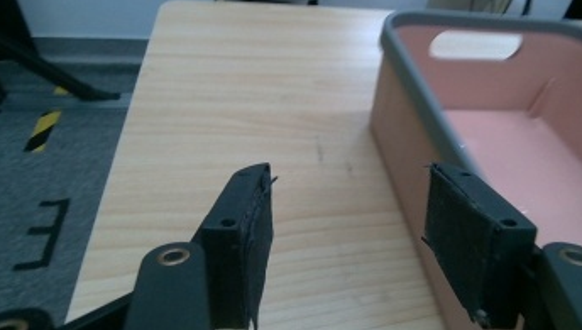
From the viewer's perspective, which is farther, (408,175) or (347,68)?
(347,68)

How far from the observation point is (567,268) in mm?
58

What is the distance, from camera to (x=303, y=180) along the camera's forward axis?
0.868ft

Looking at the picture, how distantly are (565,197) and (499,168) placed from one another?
5.1 cm

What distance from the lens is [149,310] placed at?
2.18 inches

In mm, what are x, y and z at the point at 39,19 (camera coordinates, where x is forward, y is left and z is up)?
(1230, 813, 472)

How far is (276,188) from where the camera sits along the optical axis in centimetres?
25.7

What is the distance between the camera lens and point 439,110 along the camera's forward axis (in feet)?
0.61

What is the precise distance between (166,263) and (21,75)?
149.0cm

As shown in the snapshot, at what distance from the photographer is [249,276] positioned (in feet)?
0.25

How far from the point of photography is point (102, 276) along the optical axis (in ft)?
0.67

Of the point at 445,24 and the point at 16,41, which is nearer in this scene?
the point at 445,24

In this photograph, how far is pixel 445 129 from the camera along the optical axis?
0.579ft

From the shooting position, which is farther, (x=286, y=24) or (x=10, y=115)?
(x=10, y=115)

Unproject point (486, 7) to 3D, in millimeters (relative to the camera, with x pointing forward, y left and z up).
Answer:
(1478, -812, 654)

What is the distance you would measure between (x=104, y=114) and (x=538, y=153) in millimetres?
1155

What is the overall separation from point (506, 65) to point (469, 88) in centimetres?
3.5

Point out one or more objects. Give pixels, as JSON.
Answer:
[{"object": "tub wall", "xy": [410, 121]}]
